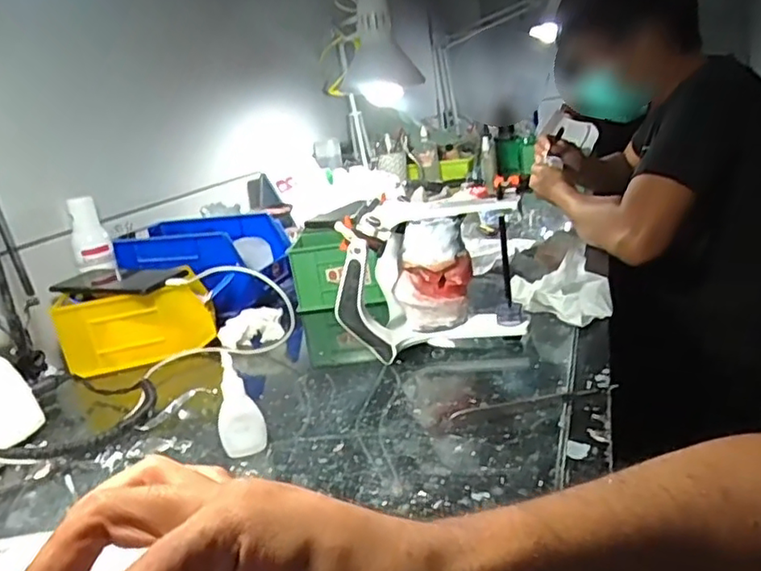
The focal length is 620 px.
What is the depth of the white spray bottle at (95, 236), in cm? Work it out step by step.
Endpoints: (82, 196), (97, 270)
Physical size ≈ 9.8 cm
Apparent size = sqrt((97 - 82)^2 + (270 - 196)^2) = 76 px
Depth = focal length * physical size / apparent size = 620 * 9.8 / 76 = 79.9 cm
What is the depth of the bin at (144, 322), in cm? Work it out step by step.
Endpoints: (57, 339), (211, 303)
Physical size ≈ 19.1 cm
Apparent size = sqrt((211 - 57)^2 + (339 - 303)^2) = 158 px
Depth = focal length * physical size / apparent size = 620 * 19.1 / 158 = 74.9 cm
